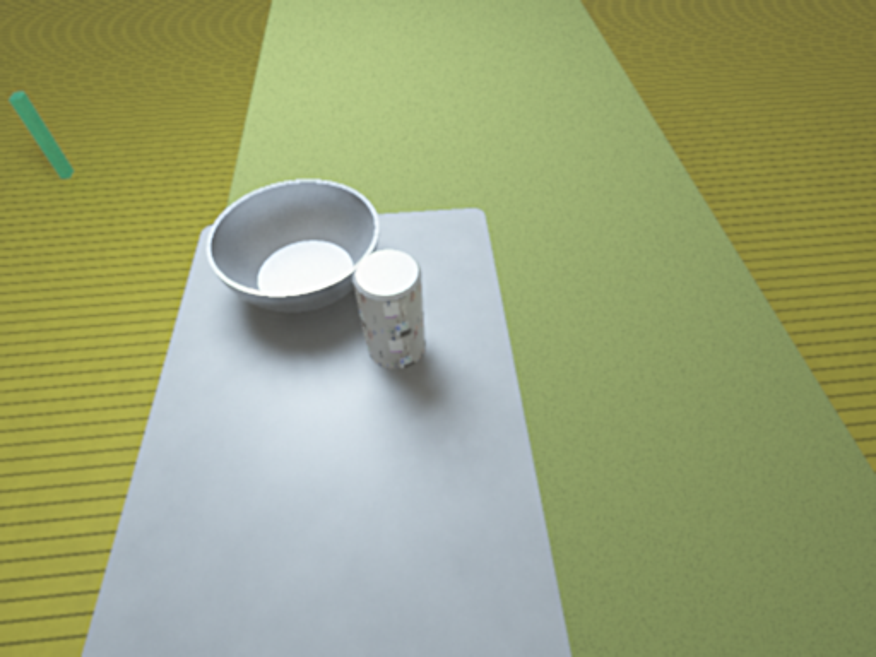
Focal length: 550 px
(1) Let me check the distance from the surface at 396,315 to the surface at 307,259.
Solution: About 9.1 inches
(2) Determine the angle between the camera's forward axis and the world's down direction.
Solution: About 38 deg
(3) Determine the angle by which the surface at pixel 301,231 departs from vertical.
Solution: About 45 deg
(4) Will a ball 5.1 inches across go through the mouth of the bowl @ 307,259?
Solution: Yep
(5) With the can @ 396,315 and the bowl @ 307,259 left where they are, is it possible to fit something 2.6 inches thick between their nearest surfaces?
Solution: Nope
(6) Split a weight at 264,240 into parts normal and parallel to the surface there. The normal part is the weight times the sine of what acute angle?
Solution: About 42 deg
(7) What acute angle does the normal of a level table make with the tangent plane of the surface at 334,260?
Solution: About 90 deg
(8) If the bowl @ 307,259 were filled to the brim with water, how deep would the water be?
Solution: About 2.7 inches
